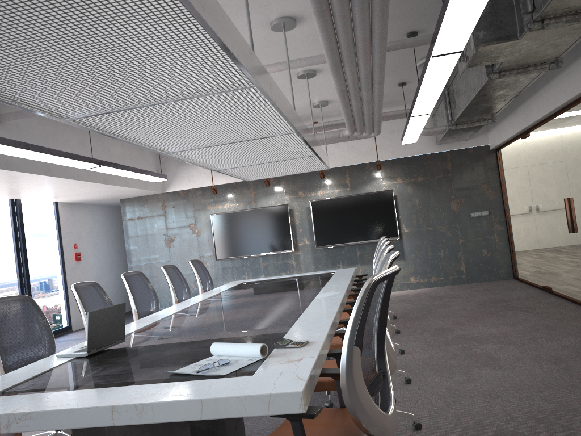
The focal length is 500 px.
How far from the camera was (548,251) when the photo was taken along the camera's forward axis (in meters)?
7.28

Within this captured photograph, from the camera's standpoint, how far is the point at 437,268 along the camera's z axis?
9.55 meters

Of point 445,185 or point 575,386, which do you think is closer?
point 575,386

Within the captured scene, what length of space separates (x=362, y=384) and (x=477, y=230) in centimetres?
811

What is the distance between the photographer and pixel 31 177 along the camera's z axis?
6.69 meters

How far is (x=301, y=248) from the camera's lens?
32.8ft

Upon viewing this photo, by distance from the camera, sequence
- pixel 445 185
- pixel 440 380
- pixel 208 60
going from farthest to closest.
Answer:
pixel 445 185 → pixel 440 380 → pixel 208 60

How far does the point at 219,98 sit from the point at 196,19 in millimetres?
1261

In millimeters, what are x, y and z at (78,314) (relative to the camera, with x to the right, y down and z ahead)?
(-4269, 1932, 10108)

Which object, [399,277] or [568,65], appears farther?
[399,277]

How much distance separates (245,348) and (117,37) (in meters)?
1.61

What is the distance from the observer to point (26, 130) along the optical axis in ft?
21.2

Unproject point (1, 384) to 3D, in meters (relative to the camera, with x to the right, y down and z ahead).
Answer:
(-1.57, 0.90, 2.73)

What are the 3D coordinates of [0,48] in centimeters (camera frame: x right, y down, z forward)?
(-125, -73, 218)

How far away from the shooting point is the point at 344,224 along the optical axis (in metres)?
9.73

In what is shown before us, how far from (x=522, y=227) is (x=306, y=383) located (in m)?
7.46

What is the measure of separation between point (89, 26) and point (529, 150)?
23.1 ft

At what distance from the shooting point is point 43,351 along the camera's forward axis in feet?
12.4

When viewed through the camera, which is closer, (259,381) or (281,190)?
(259,381)

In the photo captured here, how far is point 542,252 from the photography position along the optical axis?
24.8 ft

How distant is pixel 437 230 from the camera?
956cm

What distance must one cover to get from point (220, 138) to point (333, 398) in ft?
8.11

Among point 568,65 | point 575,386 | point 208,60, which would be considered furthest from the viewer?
point 568,65
